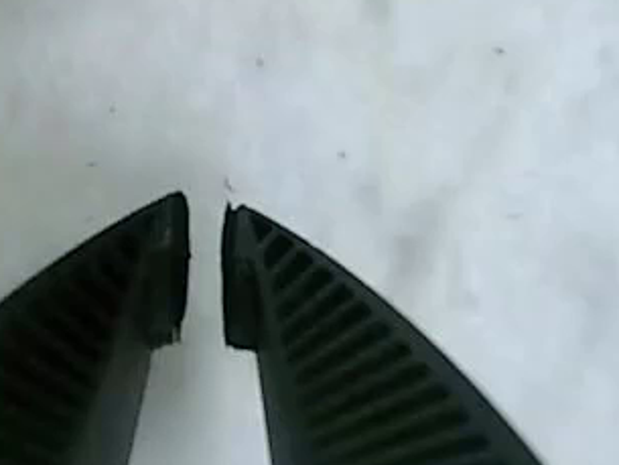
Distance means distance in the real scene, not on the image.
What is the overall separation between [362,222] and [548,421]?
4.0 centimetres

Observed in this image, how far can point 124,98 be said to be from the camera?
0.14 metres

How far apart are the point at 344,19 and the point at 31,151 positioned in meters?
0.05

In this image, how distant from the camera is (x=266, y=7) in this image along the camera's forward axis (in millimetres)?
142

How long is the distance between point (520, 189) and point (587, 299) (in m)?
0.02

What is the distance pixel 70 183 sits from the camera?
0.14 metres

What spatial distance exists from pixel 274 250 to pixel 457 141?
39 mm

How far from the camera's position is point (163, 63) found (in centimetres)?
13.9

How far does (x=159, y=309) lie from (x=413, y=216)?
4.4 cm

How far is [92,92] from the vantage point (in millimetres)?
138

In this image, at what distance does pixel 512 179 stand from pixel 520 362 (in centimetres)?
2.7

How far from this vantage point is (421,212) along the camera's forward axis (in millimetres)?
144

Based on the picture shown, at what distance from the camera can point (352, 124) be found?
14.3 centimetres

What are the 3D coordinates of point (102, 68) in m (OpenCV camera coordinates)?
(-0.032, -0.025, 0.138)

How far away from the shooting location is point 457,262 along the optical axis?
14.4cm

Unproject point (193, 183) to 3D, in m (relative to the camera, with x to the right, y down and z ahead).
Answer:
(-0.018, -0.007, 0.142)

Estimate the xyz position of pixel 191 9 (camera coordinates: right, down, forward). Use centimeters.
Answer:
(-1.8, -3.5, 14.1)

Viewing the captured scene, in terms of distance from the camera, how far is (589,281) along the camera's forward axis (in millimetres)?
146
